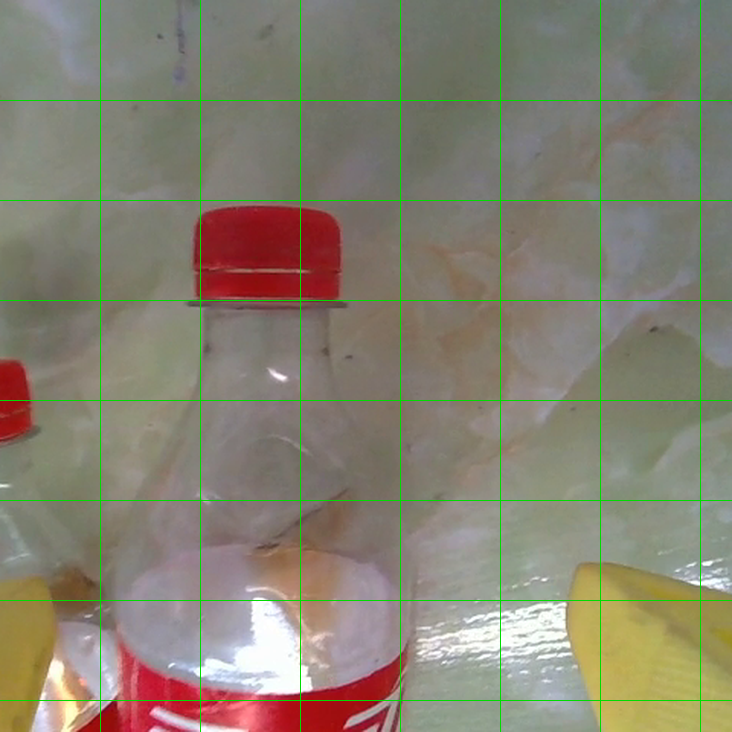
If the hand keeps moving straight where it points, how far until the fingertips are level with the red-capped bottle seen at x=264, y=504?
Approximately 60 mm.
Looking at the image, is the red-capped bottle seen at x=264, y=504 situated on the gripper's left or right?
Left.
